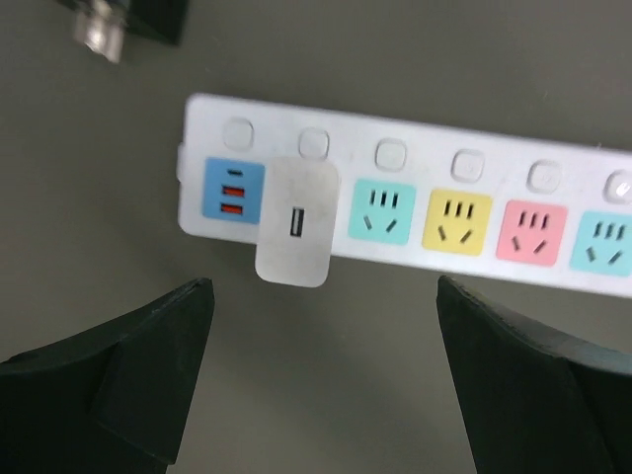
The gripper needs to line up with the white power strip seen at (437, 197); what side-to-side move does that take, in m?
0.062 m to the right

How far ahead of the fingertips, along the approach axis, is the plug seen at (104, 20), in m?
0.141 m

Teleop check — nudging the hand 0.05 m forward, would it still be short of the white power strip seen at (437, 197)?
Yes

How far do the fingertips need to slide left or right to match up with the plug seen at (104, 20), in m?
0.120 m to the left

